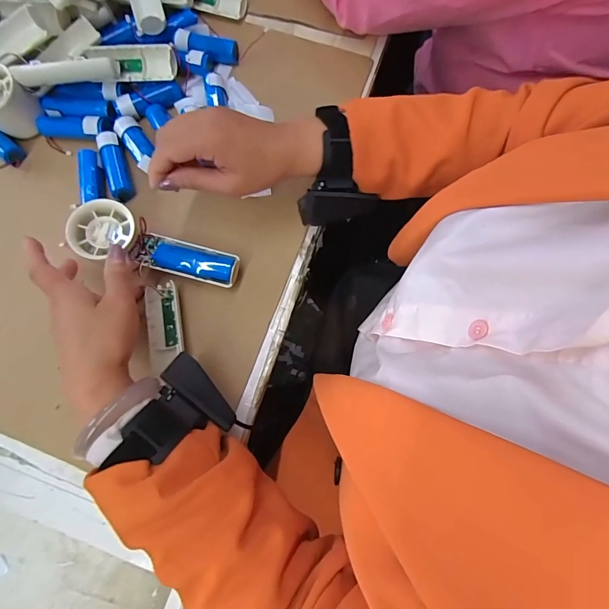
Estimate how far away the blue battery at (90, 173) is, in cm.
39.2
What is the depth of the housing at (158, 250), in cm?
35.6
